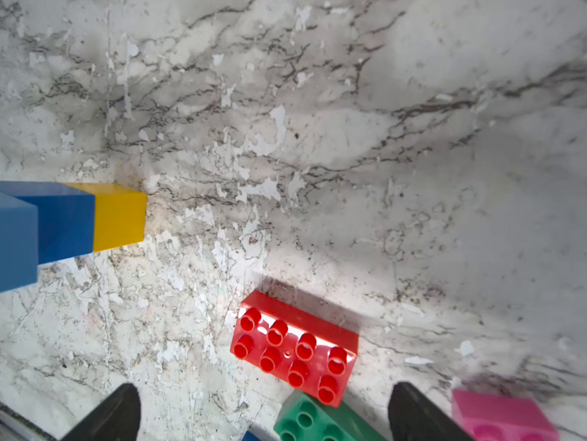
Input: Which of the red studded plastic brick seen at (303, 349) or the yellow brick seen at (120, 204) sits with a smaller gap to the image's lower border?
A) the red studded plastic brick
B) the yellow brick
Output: A
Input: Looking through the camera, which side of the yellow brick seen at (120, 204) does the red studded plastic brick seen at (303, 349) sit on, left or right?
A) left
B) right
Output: B
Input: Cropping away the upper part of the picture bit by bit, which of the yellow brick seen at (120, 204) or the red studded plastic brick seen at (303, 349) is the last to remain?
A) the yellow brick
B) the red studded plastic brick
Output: B
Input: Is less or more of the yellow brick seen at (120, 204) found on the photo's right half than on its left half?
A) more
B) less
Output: B
